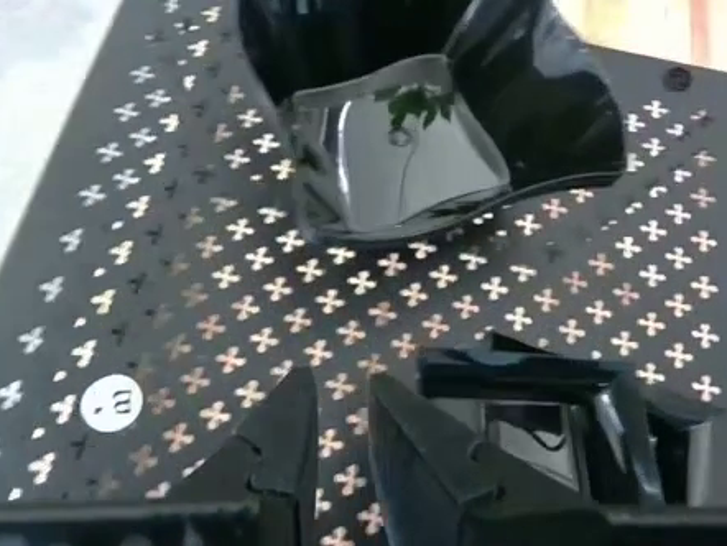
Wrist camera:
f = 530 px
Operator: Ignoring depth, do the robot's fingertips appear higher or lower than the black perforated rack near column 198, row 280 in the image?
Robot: lower
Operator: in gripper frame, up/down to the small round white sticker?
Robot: down 2.0 cm
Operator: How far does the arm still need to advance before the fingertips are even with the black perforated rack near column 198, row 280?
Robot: ~5.5 cm
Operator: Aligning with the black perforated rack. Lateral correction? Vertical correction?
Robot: left 4.1 cm / up 0.7 cm
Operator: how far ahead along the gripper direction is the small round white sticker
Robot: ~3.1 cm
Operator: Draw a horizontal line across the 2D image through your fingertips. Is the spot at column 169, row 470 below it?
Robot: yes
